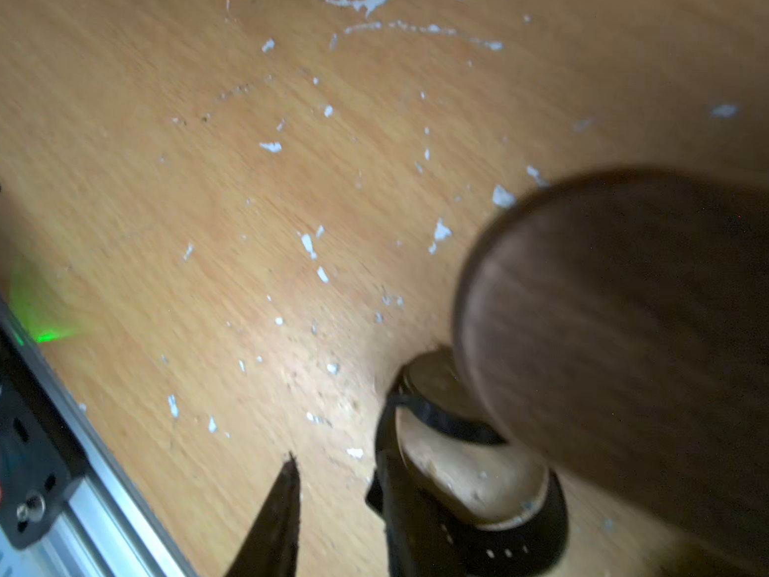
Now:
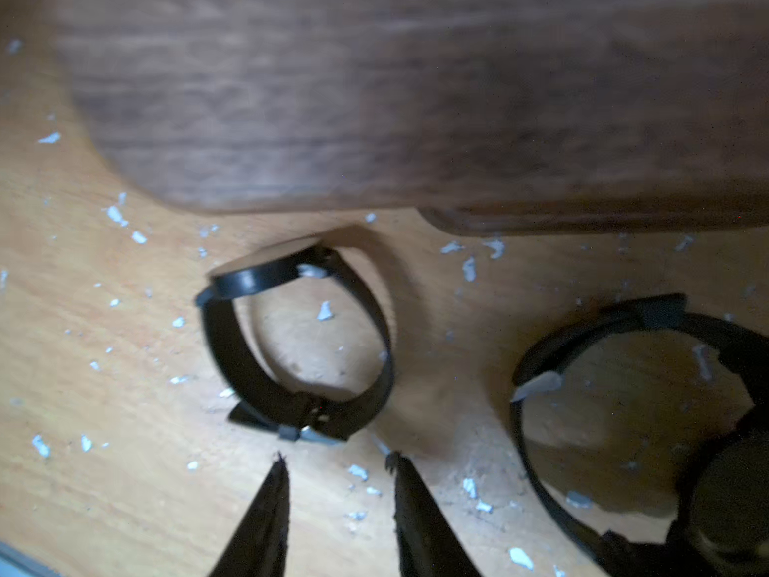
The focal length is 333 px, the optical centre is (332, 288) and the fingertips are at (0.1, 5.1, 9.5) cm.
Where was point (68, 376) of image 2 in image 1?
[215, 362]
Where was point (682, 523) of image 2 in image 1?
out of view
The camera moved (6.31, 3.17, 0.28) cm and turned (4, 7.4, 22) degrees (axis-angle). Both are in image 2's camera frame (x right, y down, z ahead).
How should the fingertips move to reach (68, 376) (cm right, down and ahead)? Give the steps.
In image 1: (215, 362)
Lens distortion: small
Corrected for the turn = (215, 362) rotated by (-4, -7.4, -22) degrees = (206, 441)
Shift in x = 206 - 68 = 138 px
Pixels from centre = 206 - 332 = -126 px
Depth = (focal length * move right - pixels from centre * move ahead) / shift = (333 * 6.31 - (-126) * 0.28) / 138 = (2101.23 - (-35.28)) / 138 = 2136.51 / 138 = 15.5 cm
Right of the camera: about -12.4 cm
Down from the camera: about 3.8 cm
Offset = (right, down, depth) - fingertips = (-12.4, 3.8, 15.5) - (0.1, 5.1, 9.5) = (-12.5, -1.3, 6.0) cm
Between the fingers? no
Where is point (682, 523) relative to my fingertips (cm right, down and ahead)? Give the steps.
In image 1: out of view, so can't triangulate
Depth by eye: about 10.5 cm
Right of the camera: about 11.1 cm
Down from the camera: about 7.0 cm
Offset = (right, down, depth) - fingertips = (11.1, 7.0, 10.5) - (0.1, 5.1, 9.5) = (11.0, 1.9, 1.0) cm
Between the fingers? no
